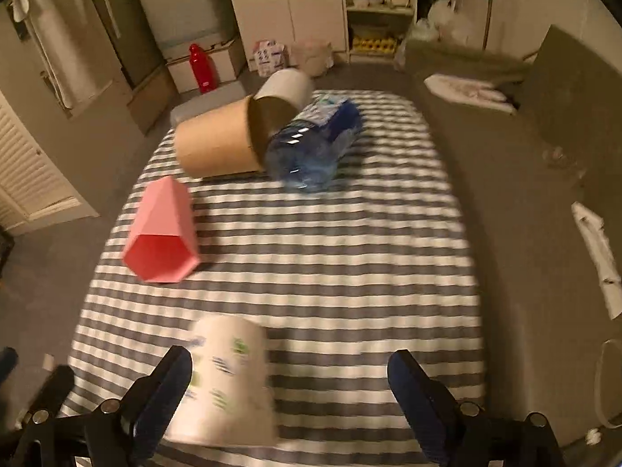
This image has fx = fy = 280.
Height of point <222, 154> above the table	5 cm
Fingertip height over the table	7 cm
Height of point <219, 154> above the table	5 cm
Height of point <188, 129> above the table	7 cm
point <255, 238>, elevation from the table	0 cm
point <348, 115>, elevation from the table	5 cm
